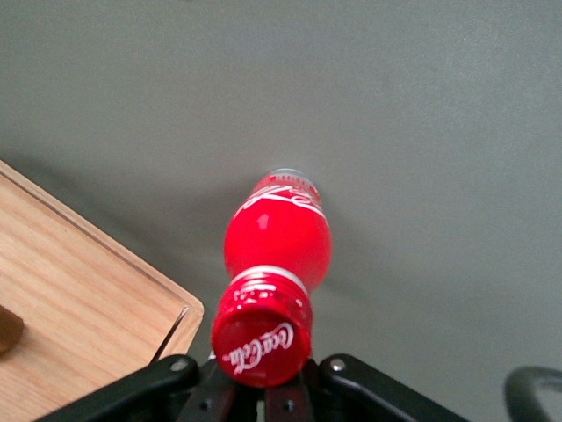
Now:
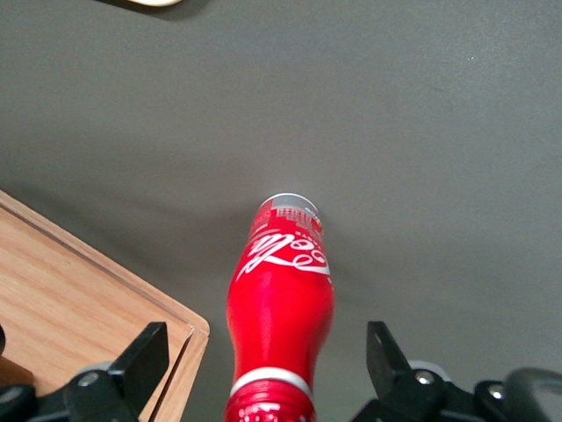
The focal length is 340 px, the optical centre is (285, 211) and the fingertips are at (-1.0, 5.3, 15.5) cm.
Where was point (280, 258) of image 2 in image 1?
[278, 195]
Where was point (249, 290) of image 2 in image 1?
[248, 219]
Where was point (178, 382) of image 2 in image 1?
[170, 352]
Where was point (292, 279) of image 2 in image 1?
[290, 210]
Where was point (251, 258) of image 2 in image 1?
[250, 199]
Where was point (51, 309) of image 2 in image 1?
[45, 268]
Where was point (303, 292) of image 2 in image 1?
[300, 221]
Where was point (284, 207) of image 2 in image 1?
[283, 174]
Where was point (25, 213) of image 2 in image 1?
[24, 183]
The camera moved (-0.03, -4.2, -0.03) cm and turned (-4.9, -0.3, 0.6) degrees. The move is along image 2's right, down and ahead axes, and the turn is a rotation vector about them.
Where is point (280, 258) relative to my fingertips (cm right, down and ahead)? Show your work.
Same point in image 1: (278, 195)
Lens distortion: small
With the camera's turn undone = (278, 195) rotated by (4.9, 0.3, -0.6) degrees = (279, 166)
Shift in y = 166 − 258 = -92 px
Pixels from centre = 166 − 211 = -45 px
Depth = (focal length × move down − pixels from centre × move ahead) ÷ shift = (340 × (-4.2) − (-45) × (-0.03)) ÷ (-92) = (-1428 − 1.35) ÷ (-92) = -1429.35 ÷ (-92) = 15.5 cm
Right of the camera = (x − centre x) × depth ÷ focal length = (280 − 285) × 15.5 ÷ 340 = -0.2 cm
Down from the camera = (y − centre y) × depth ÷ focal length = (258 − 211) × 15.5 ÷ 340 = 2.1 cm
From the fingertips = (right, down, depth) − fingertips = (-0.2, 2.1, 15.5) − (-1.0, 5.3, 15.5) = (0.8, -3.2, 0.0) cm
Between the fingers? no
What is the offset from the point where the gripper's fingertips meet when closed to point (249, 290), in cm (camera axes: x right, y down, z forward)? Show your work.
Same point in image 1: (248, 219)
Lens distortion: small
With the camera's turn undone = (248, 219) rotated by (4.9, 0.3, -0.6) degrees = (250, 190)
Shift in y = 190 − 290 = -100 px
Pixels from centre = 190 − 211 = -21 px
Depth = (focal length × move down − pixels from centre × move ahead) ÷ shift = (340 × (-4.2) − (-21) × (-0.03)) ÷ (-100) = (-1428 − 0.63) ÷ (-100) = -1428.63 ÷ (-100) = 14.3 cm
Right of the camera = (x − centre x) × depth ÷ focal length = (249 − 285) × 14.3 ÷ 340 = -1.5 cm
Down from the camera = (y − centre y) × depth ÷ focal length = (290 − 211) × 14.3 ÷ 340 = 3.3 cm
From the fingertips = (right, down, depth) − fingertips = (-1.5, 3.3, 14.3) − (-1.0, 5.3, 15.5) = (-0.5, -2.0, -1.2) cm
Between the fingers? no
